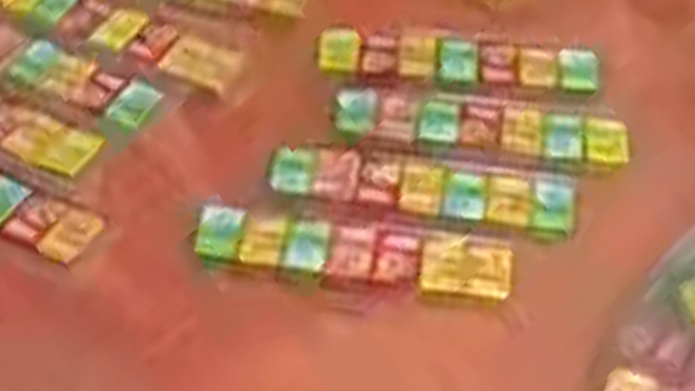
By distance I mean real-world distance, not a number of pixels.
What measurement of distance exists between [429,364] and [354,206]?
0.251ft

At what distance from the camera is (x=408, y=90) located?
588 mm

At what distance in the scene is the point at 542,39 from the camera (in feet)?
2.045

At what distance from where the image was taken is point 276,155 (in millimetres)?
548

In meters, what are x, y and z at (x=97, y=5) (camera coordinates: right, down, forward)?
(-0.110, -0.084, 0.600)

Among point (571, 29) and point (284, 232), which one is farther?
point (571, 29)

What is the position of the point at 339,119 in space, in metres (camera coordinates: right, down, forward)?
(-0.004, -0.031, 0.568)

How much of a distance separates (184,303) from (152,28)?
146 millimetres

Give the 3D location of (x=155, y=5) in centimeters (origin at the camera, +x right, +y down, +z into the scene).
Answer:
(-8.6, -8.5, 60.8)

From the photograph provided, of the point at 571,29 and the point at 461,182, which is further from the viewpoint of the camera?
the point at 571,29

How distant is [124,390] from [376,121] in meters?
0.162

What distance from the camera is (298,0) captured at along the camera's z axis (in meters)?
0.624

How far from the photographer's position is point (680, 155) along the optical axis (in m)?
0.559

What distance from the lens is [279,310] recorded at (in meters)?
0.506

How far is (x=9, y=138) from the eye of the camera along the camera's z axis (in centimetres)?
55.1

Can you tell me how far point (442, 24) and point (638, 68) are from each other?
0.281 ft

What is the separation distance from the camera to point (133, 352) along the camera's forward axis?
0.491 m

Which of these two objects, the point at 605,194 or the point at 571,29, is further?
the point at 571,29

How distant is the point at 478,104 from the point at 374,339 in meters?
0.131

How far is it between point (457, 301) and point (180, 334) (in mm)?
103

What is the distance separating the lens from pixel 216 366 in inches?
19.38
